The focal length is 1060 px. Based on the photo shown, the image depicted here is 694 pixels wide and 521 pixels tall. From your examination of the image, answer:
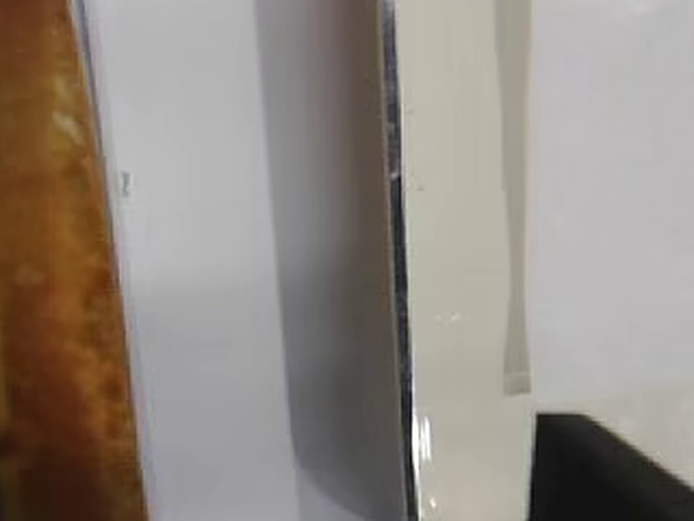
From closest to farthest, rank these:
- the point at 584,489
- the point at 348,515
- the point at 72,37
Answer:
the point at 584,489 → the point at 72,37 → the point at 348,515

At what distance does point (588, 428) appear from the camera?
0.118 meters

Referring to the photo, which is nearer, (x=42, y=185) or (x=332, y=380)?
(x=42, y=185)

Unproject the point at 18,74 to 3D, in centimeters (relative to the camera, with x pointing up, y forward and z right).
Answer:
(2.3, 12.8, -4.1)

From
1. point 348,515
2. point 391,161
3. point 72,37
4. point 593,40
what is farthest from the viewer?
point 348,515

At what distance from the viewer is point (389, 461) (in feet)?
0.827

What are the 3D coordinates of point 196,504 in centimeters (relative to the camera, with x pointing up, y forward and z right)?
(-5.7, 24.5, -3.5)

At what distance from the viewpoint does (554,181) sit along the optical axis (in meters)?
0.237

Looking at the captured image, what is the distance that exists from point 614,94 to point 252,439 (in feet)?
0.359

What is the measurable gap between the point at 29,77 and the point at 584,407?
0.168 m

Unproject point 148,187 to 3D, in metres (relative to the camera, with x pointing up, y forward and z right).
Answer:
(0.015, 0.221, -0.042)

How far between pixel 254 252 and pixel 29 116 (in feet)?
0.351

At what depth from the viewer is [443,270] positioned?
0.238 m

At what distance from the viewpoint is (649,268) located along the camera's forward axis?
0.248 metres

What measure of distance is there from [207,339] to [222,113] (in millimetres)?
50

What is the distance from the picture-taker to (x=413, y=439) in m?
0.230

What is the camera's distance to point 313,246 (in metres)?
0.232

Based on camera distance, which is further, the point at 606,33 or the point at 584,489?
the point at 606,33

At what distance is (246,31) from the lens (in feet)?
0.707

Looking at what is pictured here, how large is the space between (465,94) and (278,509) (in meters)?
0.104

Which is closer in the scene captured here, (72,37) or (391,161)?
(72,37)

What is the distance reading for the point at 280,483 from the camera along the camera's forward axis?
24.8 cm

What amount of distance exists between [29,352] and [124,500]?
2.2 centimetres
